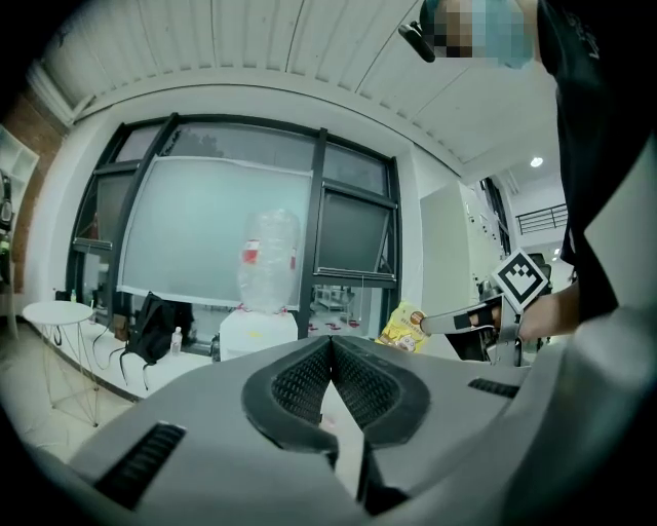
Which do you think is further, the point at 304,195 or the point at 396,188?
the point at 396,188

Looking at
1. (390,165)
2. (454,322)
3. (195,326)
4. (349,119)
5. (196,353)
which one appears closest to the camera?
(454,322)

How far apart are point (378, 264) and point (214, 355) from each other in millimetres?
1731

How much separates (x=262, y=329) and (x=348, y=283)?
3.044ft

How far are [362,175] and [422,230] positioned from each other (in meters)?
0.99

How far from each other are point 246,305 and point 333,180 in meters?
1.30

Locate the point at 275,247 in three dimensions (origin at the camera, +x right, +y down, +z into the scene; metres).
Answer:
(-0.221, -0.062, 0.632)

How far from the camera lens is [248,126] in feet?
4.08

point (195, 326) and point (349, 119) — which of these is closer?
point (195, 326)

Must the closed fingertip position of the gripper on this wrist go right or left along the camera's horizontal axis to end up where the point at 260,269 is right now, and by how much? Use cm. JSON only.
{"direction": "left", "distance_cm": 28.0}

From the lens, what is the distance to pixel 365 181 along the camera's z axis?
1740 mm

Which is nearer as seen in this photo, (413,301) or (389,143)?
(413,301)

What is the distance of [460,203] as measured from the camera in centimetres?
96.0

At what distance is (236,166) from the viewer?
1174mm

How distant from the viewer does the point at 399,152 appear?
167.0 centimetres

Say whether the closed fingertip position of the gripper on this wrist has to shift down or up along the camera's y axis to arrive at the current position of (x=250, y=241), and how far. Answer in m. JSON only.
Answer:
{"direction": "up", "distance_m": 0.138}

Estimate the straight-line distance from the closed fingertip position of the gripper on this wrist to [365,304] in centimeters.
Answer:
195.7

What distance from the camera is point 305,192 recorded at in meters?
1.37

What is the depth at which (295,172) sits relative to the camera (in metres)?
1.36

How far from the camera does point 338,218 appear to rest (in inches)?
58.01

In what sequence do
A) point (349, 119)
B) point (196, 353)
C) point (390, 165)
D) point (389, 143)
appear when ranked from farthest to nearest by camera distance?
point (390, 165), point (389, 143), point (349, 119), point (196, 353)

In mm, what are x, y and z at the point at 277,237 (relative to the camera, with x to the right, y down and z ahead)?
(-214, -102, 638)

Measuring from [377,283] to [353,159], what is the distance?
1.50 meters

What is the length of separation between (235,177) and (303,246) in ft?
2.92

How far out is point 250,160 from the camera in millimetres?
1232

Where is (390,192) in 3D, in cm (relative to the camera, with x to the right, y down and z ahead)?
(78.5, -86.9, 177.0)

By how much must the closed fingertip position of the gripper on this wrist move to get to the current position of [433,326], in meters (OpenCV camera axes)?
(0.152, 0.044, 0.088)
